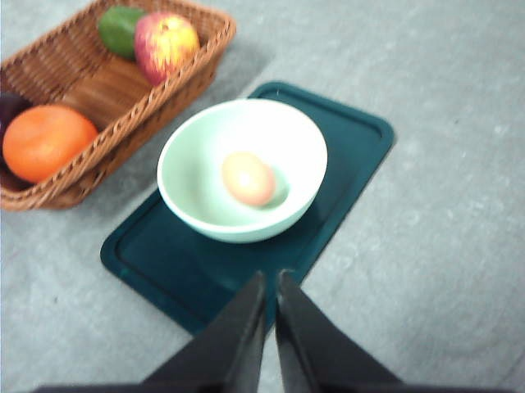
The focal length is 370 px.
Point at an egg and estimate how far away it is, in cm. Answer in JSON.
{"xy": [248, 179], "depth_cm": 30.9}
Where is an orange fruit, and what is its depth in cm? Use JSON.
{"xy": [46, 135], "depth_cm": 31.8}
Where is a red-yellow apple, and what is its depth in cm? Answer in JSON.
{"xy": [166, 38], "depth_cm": 37.5}
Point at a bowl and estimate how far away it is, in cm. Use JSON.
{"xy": [268, 128], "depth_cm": 34.0}
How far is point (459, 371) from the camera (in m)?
0.25
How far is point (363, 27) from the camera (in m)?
0.48
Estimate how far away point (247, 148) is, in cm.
35.1
